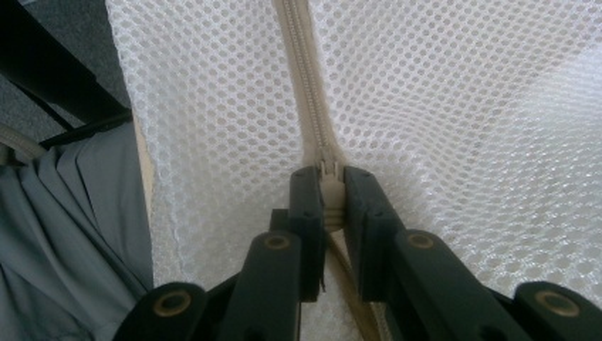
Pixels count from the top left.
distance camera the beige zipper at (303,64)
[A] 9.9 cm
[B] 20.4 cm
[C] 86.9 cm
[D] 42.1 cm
A
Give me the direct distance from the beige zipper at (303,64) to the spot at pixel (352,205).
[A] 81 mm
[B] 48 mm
B
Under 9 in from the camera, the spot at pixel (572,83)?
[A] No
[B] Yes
B
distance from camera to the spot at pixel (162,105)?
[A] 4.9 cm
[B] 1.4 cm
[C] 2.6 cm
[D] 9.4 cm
D
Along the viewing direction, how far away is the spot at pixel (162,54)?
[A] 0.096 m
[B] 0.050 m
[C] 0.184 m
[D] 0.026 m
A
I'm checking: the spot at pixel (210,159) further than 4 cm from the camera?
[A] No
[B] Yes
B
